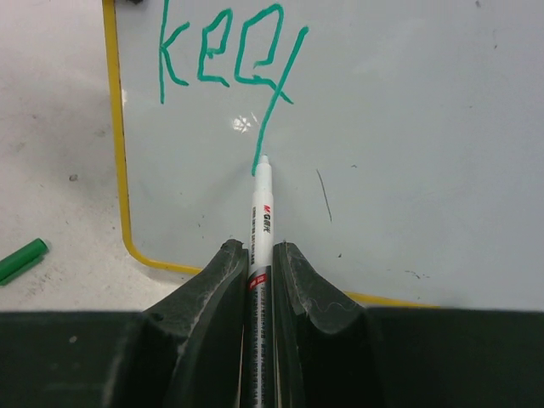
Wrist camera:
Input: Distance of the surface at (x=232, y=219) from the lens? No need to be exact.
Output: Looks like 23 centimetres.
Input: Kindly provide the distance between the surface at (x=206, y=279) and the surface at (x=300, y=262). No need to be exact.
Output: ~3 centimetres
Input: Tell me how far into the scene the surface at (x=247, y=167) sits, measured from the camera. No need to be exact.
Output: It's roughly 21 centimetres from the lens.
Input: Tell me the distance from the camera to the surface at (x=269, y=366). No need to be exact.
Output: The camera is 11 centimetres from the surface at (x=269, y=366).
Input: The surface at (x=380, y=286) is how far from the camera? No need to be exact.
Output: Somewhere near 24 centimetres.
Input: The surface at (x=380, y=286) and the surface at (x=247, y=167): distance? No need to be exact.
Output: ~12 centimetres
